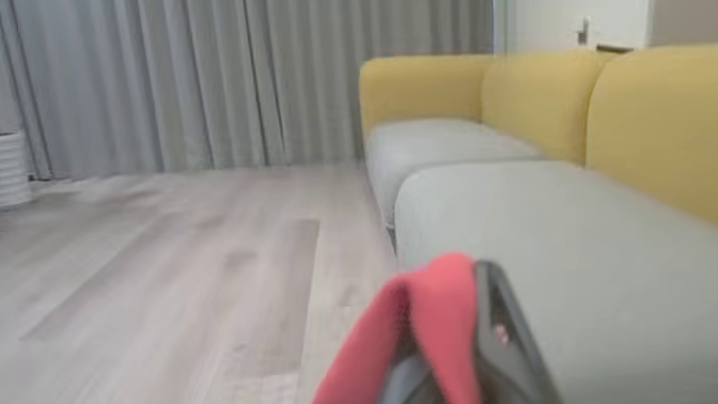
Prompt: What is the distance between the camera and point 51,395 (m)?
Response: 1.190

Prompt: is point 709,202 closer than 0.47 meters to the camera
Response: No.

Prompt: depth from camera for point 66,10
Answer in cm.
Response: 331.9

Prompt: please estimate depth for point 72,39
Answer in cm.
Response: 335.1

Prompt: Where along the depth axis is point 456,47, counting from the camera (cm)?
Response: 340.8

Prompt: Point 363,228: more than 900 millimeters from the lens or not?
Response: Yes.

